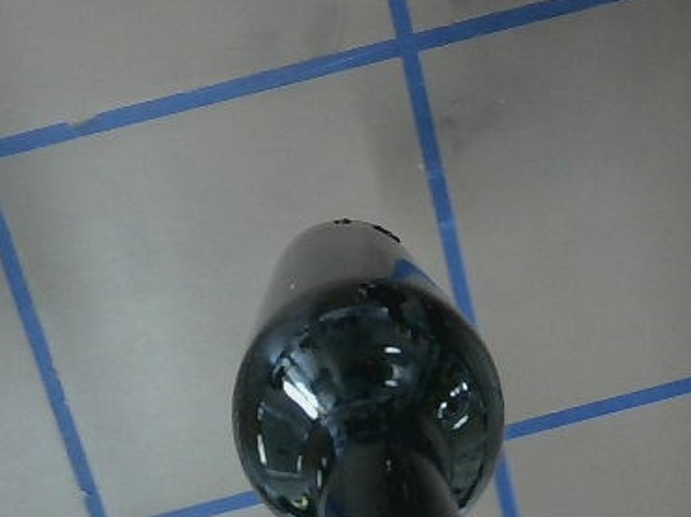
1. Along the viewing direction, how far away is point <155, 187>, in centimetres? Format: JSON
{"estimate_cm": 48.2}
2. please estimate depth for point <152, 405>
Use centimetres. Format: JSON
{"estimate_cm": 51.1}
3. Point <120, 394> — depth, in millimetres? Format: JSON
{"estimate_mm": 508}
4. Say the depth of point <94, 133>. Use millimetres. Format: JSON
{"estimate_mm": 473}
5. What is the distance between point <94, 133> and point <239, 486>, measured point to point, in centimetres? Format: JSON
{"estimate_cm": 22.6}
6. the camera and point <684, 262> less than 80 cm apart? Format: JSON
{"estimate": true}
